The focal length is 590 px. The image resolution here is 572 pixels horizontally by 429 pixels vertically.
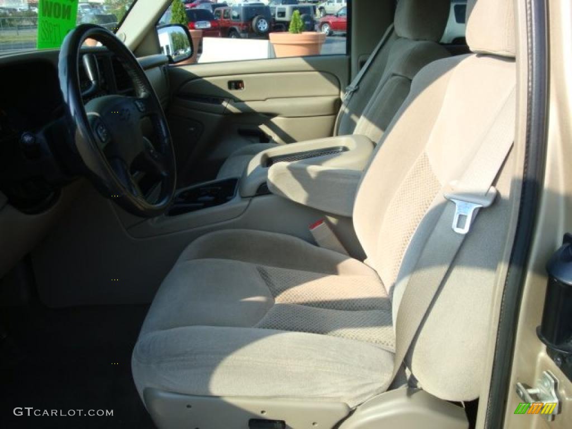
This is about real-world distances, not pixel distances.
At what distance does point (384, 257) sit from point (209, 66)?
200 centimetres

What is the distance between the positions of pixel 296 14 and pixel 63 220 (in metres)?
3.60

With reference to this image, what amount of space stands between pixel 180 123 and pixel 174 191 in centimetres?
148

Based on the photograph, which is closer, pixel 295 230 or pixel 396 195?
pixel 396 195

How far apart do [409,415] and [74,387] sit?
3.93 ft

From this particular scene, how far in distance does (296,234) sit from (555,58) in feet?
3.60

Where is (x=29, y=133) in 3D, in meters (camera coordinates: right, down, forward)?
(-0.60, -0.19, 1.38)

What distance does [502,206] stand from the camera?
3.23ft

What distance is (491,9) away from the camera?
1.04m

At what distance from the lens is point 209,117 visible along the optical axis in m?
3.09

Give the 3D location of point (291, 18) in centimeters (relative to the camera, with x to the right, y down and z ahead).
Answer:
(4, -164, 496)

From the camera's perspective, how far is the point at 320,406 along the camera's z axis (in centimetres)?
114

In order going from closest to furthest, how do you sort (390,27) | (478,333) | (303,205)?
(478,333), (303,205), (390,27)

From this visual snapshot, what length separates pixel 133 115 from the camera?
1.56 metres

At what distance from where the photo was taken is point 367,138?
7.25 feet

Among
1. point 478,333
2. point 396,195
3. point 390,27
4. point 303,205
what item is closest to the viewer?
point 478,333

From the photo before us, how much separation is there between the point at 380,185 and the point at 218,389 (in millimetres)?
660

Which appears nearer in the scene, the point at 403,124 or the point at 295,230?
the point at 403,124

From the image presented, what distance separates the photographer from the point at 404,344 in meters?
1.09

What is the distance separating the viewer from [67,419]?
176 centimetres

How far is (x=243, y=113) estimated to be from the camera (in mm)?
3088

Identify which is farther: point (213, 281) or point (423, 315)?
point (213, 281)

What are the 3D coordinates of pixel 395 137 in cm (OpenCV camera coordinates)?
(28, -20, 153)
